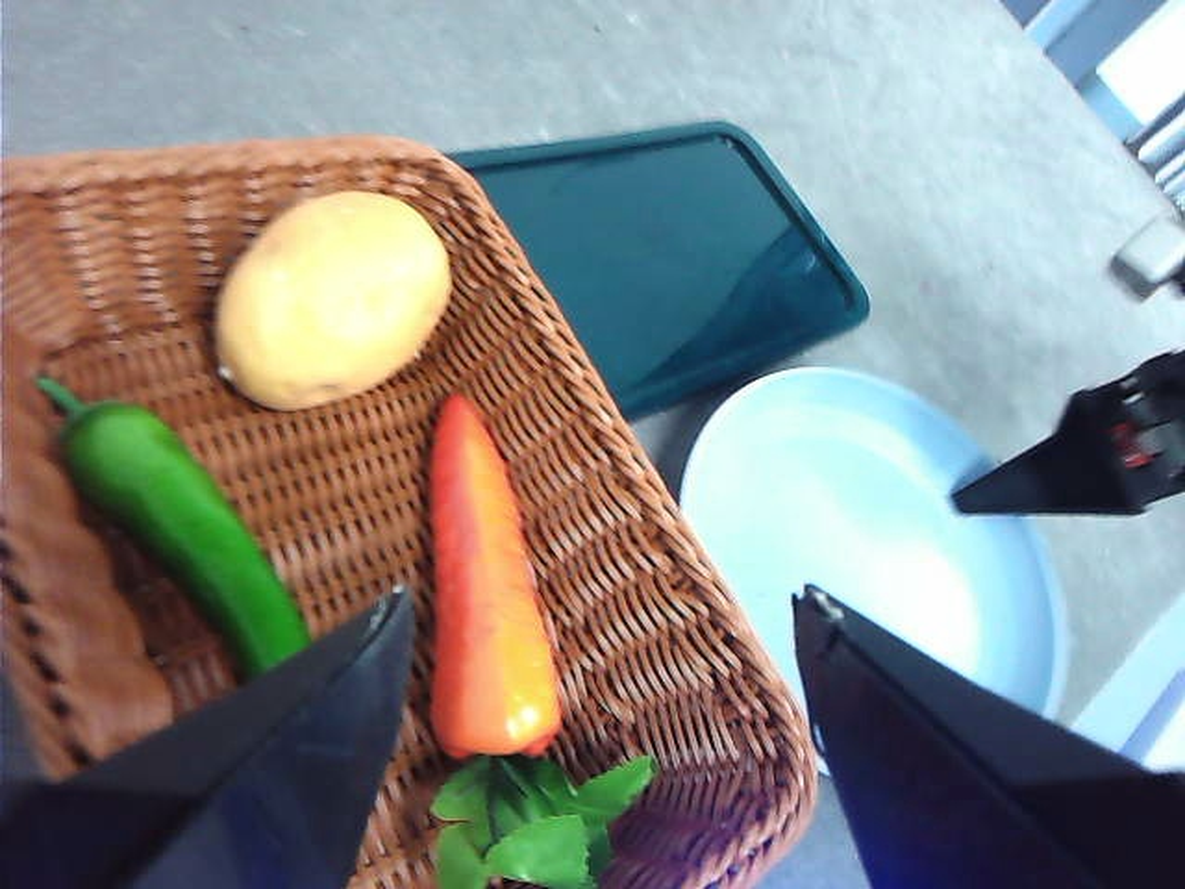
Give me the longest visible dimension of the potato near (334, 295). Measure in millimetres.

It's 90 mm long.

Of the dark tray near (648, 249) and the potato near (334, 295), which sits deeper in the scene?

The dark tray, I'd say.

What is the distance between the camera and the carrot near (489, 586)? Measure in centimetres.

I'd say 27.9 cm.

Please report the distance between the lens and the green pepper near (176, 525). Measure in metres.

Estimated at 0.250 m.

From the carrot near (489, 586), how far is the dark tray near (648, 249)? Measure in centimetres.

That's roughly 24.7 cm.

